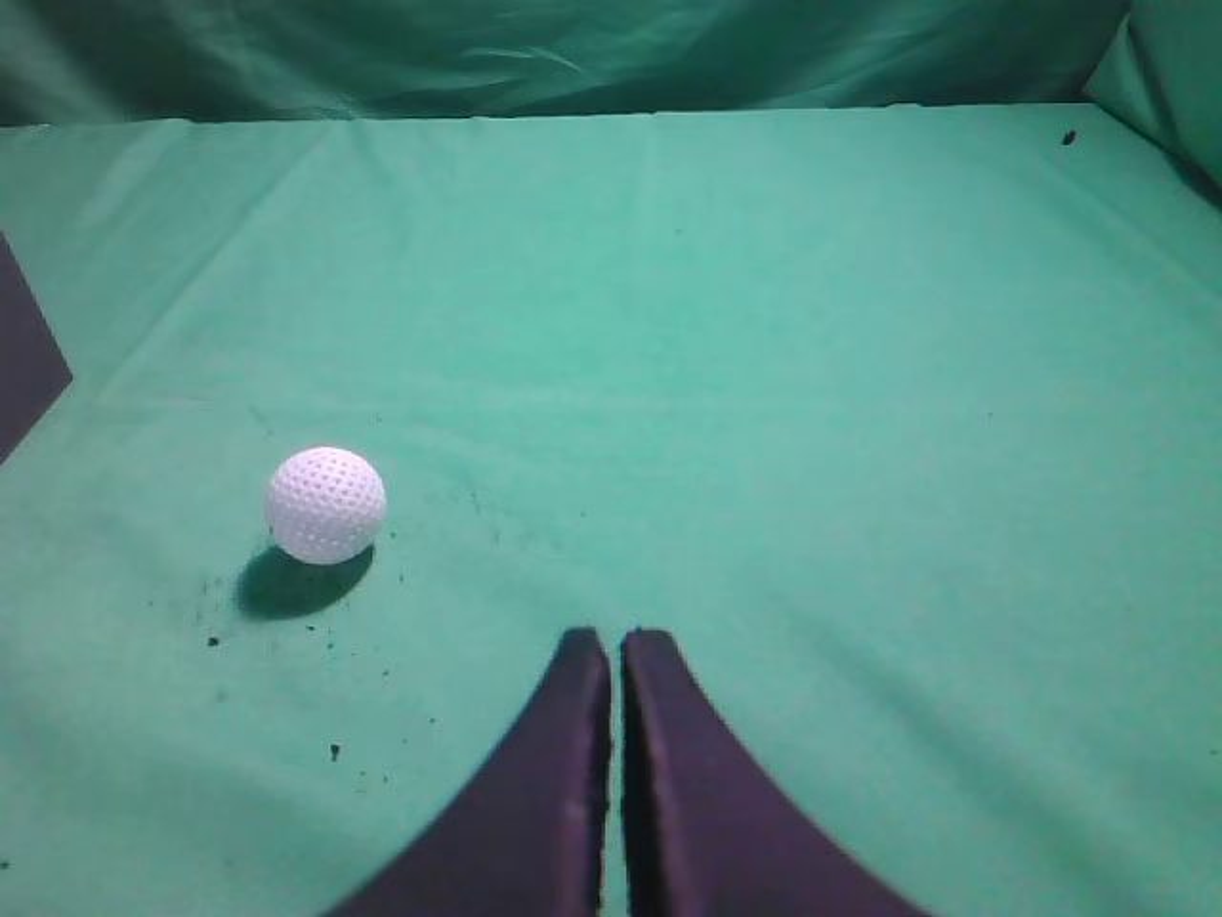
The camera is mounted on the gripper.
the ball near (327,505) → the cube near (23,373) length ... 18.9 centimeters
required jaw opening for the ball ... 3.8 centimeters
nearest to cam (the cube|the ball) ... the ball
